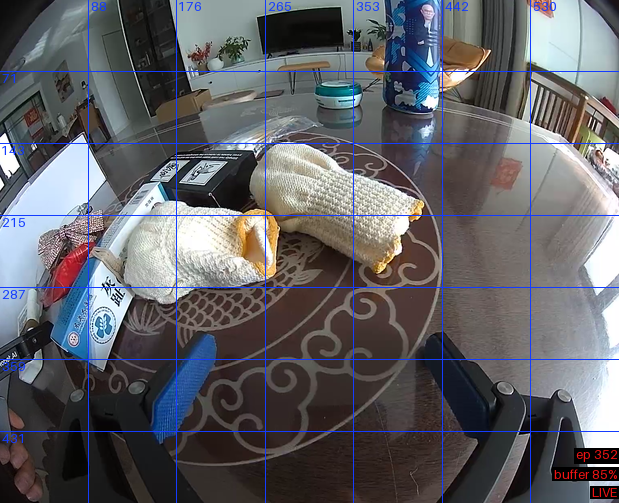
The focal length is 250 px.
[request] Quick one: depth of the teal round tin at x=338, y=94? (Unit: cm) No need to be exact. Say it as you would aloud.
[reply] Twenty-eight centimetres.
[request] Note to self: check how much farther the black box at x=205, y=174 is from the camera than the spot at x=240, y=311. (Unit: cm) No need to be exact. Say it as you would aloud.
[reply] Three centimetres.
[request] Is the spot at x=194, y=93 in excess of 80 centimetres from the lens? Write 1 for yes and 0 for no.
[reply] 1
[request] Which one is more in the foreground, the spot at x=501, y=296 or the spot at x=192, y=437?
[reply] The spot at x=192, y=437.
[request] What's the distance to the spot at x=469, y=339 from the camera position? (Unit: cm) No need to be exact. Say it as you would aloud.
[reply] Ten centimetres.
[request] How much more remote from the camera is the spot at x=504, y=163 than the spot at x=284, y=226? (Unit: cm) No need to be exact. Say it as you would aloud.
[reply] Six centimetres.
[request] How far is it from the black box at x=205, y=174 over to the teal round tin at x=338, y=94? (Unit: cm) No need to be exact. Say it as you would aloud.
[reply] Twenty-two centimetres.
